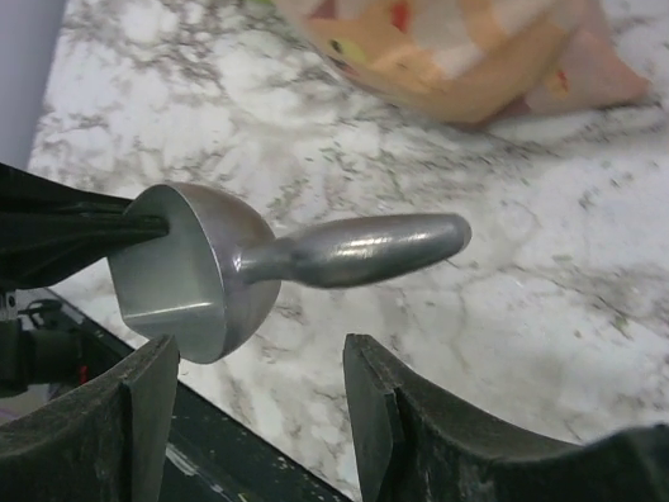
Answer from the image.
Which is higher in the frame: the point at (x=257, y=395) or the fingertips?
the fingertips
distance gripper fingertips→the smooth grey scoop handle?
38 mm
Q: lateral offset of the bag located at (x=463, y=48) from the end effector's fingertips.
97 mm to the right
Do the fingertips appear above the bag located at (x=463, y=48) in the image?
no
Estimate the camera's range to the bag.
242 mm
